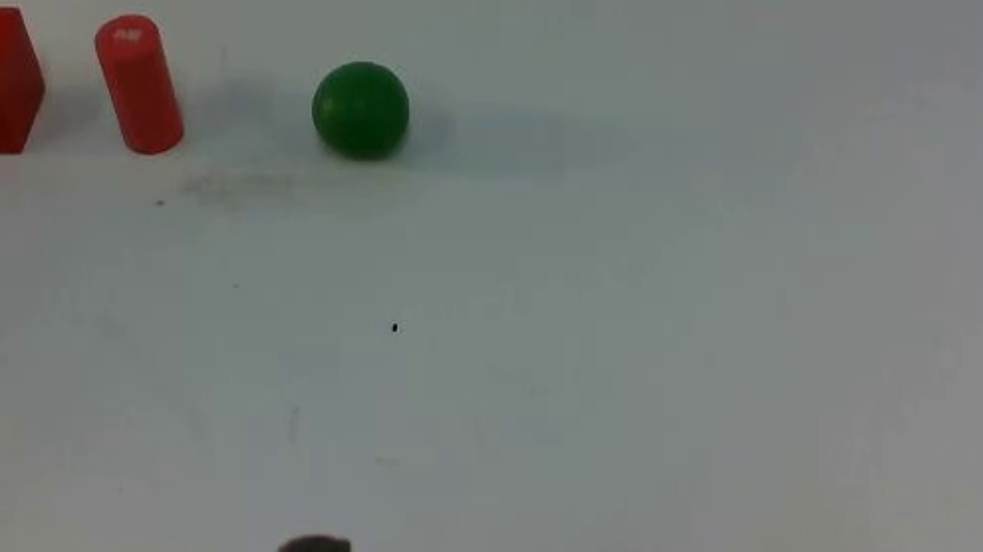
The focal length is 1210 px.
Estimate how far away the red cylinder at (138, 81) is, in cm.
56.6
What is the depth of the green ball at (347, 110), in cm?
54.2
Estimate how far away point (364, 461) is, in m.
0.457
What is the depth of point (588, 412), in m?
0.466
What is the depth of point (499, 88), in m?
0.591
